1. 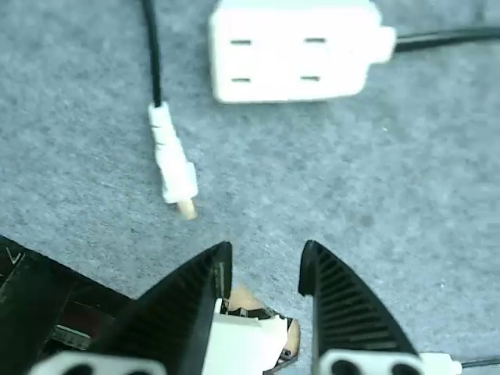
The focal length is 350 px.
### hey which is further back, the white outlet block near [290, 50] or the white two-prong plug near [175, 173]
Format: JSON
{"result": "white two-prong plug"}

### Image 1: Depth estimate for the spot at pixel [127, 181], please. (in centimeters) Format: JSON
{"result_cm": 17.0}

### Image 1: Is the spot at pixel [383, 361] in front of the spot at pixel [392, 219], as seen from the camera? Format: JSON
{"result": true}

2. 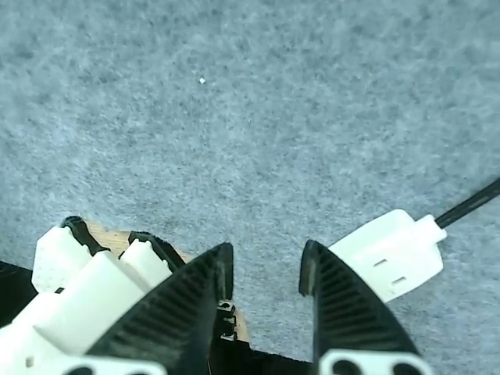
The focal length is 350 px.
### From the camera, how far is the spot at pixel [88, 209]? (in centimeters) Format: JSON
{"result_cm": 20.1}

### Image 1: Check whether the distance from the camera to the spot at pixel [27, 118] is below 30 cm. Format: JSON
{"result": true}

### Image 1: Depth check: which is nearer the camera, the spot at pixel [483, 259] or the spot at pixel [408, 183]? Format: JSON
{"result": "spot at pixel [408, 183]"}

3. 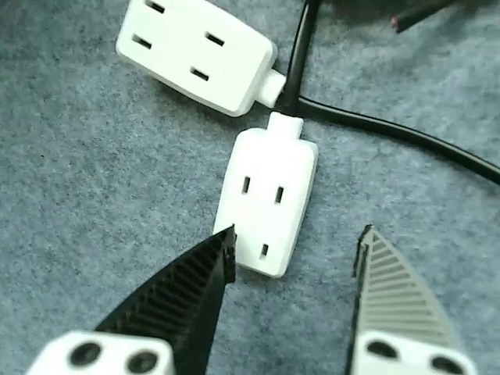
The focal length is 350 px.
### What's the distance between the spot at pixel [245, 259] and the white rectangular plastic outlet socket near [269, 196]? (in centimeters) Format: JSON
{"result_cm": 2.8}

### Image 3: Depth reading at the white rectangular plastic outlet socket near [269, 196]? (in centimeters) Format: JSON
{"result_cm": 13.1}

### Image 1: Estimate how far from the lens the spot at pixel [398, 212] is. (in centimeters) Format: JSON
{"result_cm": 17.8}

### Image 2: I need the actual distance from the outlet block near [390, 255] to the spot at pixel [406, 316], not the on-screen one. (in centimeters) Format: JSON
{"result_cm": 6.3}

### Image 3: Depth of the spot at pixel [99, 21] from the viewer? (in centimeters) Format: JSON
{"result_cm": 14.8}

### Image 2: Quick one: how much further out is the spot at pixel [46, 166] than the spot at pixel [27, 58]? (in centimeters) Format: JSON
{"result_cm": 3.3}

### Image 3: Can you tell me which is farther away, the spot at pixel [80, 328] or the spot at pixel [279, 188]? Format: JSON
{"result": "spot at pixel [80, 328]"}

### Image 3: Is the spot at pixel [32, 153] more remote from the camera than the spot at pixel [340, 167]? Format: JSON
{"result": true}

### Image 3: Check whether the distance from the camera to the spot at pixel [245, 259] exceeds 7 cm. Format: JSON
{"result": true}

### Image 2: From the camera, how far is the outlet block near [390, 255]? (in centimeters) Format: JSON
{"result_cm": 14.6}

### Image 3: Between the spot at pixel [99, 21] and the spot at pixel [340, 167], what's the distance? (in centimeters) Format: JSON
{"result_cm": 11.6}

